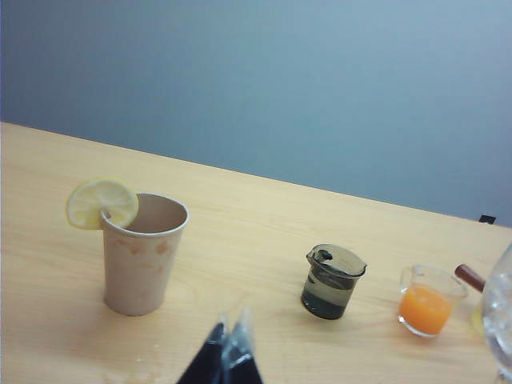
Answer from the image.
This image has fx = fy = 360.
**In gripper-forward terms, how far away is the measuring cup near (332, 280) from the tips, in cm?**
21.7

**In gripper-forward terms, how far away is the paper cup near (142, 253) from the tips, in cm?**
17.0

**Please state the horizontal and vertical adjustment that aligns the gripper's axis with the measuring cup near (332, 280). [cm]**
7.8 right, 17.8 down

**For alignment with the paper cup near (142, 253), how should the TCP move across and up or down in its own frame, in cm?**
9.0 left, 10.7 down

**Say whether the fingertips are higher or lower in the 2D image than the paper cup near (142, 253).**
lower

